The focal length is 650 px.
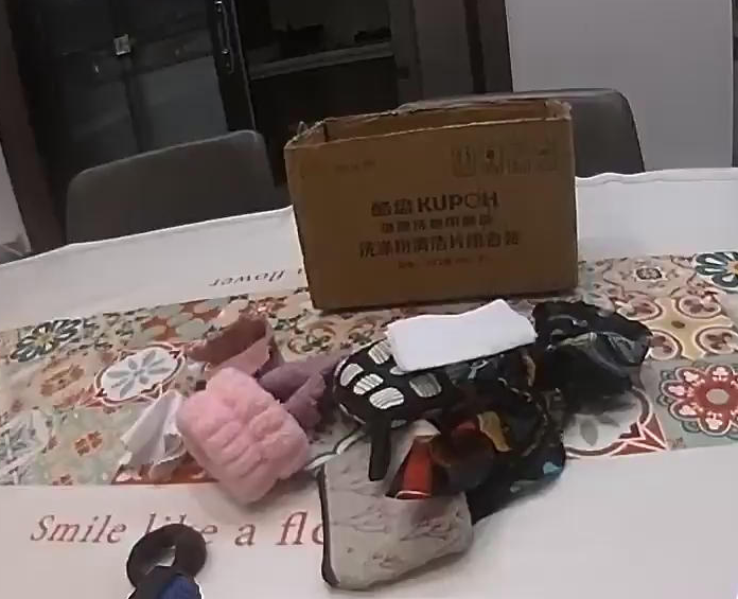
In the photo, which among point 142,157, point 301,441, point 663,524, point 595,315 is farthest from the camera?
point 142,157

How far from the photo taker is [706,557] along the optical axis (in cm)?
26.9

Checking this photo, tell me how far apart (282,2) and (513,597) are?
3.842m

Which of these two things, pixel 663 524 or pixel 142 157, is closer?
pixel 663 524

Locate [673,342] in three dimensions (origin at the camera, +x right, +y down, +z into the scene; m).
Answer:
(0.224, 0.029, 0.446)

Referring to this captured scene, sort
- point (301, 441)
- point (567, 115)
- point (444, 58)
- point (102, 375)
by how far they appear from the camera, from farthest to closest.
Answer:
point (444, 58)
point (102, 375)
point (567, 115)
point (301, 441)

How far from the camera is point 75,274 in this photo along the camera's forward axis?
873 mm

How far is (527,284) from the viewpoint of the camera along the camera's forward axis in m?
0.539

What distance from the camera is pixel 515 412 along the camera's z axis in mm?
351

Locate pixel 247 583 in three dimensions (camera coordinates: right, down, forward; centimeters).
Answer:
(-6.8, 14.6, 31.7)

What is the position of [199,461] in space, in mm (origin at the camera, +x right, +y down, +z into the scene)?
(-110, 100, 399)

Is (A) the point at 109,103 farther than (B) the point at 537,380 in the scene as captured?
Yes

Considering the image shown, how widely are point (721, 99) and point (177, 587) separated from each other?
1784 mm

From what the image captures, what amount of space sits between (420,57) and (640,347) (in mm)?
1613

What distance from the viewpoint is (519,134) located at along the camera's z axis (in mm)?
486

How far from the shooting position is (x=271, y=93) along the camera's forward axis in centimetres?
367.1

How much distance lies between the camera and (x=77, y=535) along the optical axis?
0.372 meters

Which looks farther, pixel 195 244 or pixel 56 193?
pixel 56 193

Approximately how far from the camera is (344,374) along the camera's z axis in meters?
0.409

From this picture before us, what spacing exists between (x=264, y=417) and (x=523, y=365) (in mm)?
151

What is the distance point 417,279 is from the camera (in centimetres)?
55.4

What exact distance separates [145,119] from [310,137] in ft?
4.907

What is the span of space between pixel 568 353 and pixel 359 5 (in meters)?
3.617
